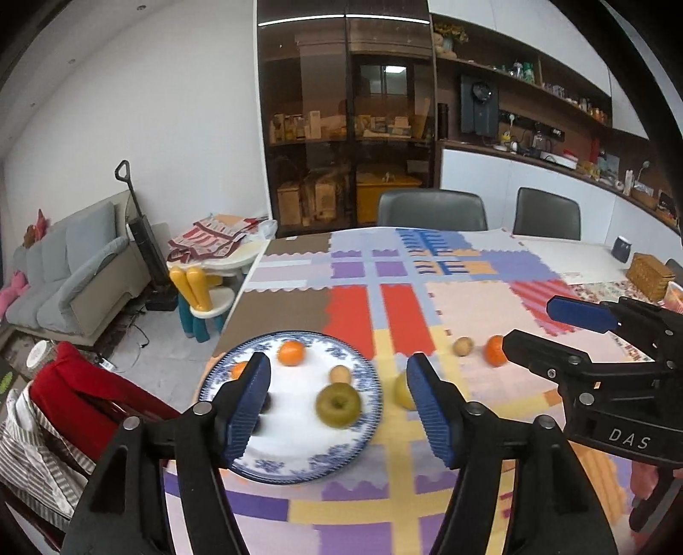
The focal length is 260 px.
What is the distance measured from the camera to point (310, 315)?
0.417m

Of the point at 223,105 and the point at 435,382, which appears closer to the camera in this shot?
the point at 435,382

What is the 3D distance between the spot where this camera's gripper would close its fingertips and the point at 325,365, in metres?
0.204

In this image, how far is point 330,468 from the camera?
0.201 meters

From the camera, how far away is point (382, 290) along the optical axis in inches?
18.29

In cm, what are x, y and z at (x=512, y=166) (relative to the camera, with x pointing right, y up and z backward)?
(86.8, 62.0, -99.1)

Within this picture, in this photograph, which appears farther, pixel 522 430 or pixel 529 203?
pixel 529 203

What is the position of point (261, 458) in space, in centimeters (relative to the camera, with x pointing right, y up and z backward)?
(-7.7, -16.6, -21.3)

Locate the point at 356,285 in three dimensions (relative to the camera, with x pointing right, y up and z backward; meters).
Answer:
(0.032, 0.009, -0.483)

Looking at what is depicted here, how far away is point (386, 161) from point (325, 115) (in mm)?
403

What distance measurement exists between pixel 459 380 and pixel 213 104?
1757 millimetres

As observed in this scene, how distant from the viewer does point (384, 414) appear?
0.870ft

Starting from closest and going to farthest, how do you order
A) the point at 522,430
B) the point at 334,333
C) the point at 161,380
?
the point at 522,430
the point at 334,333
the point at 161,380

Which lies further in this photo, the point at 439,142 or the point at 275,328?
the point at 439,142

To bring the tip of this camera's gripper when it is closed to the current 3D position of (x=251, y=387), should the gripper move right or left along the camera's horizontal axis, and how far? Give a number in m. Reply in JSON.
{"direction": "left", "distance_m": 0.034}

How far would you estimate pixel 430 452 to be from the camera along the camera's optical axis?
8.64 inches

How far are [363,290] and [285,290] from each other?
0.143 m

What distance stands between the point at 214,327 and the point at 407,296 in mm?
1346

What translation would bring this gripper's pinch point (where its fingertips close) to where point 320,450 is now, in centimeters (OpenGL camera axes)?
(-1.7, -12.3, -9.4)

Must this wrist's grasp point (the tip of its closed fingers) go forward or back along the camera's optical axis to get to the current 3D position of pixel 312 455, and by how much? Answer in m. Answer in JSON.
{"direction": "forward", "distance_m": 0.089}

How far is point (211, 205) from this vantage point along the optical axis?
4.974 ft

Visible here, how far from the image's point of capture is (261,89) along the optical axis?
35.79 inches

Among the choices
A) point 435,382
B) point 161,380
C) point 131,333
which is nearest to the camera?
point 435,382

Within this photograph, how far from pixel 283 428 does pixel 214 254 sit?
43.94 inches

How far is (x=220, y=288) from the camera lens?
1.325 metres

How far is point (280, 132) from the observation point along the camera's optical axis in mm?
1120

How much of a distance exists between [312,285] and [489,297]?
13.24 inches
